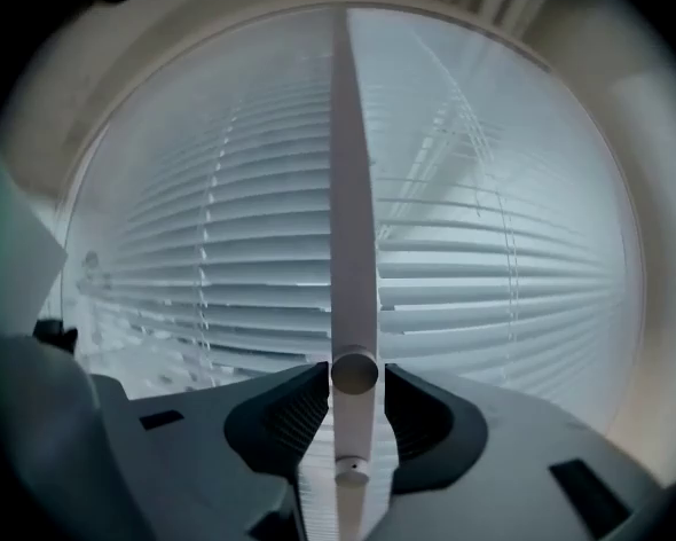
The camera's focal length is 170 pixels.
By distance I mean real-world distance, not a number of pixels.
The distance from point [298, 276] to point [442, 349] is 135 mm.
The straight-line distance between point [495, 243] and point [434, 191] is 78 mm.
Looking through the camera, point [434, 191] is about 138 mm away.
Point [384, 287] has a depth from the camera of 133 mm.
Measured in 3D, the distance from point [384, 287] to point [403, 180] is 99 mm.
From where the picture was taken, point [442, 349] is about 122 mm away.
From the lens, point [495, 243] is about 128 mm away.
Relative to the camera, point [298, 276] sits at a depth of 138 mm.
